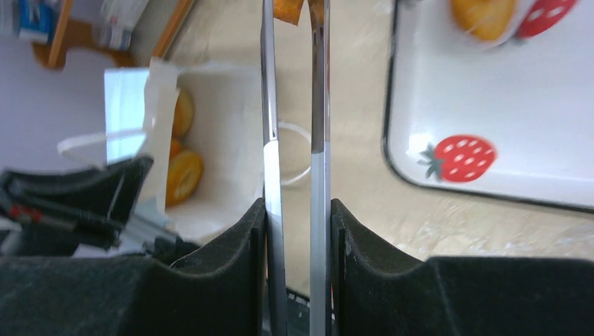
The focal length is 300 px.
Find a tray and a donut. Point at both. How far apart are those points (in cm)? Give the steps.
Tray: at (489, 134), depth ≈ 26.3 cm
Donut: at (186, 166), depth ≈ 48.6 cm
Gap in the image plane ≈ 35.2 cm
Depth gap = 48.6 - 26.3 = 22.3 cm
Total distance = √(gap in the image plane² + depth gap²) = √(35.2² + 22.3²) = 41.7 cm
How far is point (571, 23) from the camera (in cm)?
22.6
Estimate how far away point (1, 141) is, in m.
0.553
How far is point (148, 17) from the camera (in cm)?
59.4
